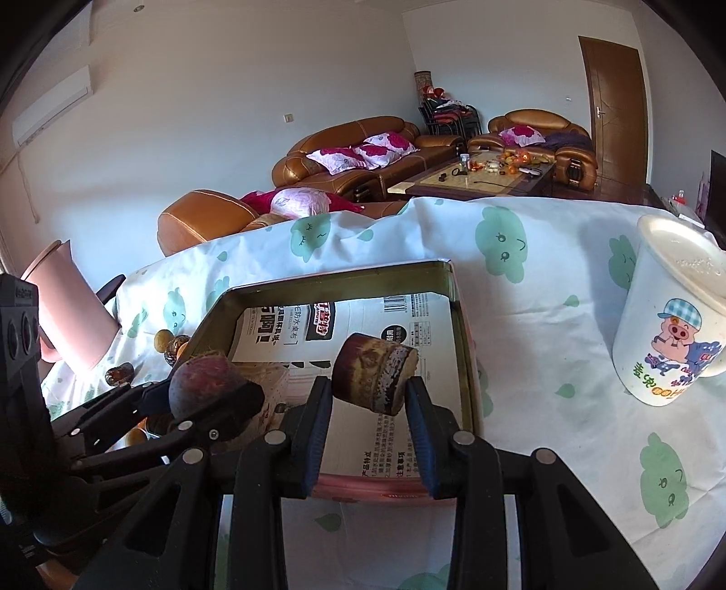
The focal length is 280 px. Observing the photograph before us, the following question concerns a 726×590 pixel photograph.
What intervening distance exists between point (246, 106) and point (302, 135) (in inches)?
27.83

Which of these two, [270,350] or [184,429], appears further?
[270,350]

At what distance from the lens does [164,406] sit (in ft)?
0.43

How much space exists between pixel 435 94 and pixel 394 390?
172.99 inches

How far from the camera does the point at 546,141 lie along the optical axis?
2251mm

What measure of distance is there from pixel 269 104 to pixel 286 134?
381 millimetres

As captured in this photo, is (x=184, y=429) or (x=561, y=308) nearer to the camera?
(x=184, y=429)

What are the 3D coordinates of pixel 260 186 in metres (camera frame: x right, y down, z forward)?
(-1.008, -1.204, 2.332)

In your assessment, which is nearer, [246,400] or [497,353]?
[246,400]

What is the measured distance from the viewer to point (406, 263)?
0.665ft

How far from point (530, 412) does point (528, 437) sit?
0.02 metres

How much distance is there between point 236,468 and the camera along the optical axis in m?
0.07

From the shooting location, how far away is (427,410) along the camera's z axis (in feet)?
0.31

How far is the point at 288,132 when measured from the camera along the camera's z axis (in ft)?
7.57

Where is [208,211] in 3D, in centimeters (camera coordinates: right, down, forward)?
(-72.5, -46.4, 106.8)

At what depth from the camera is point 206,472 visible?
60 millimetres

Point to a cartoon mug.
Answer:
(672, 331)

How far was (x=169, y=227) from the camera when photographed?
46.65 inches
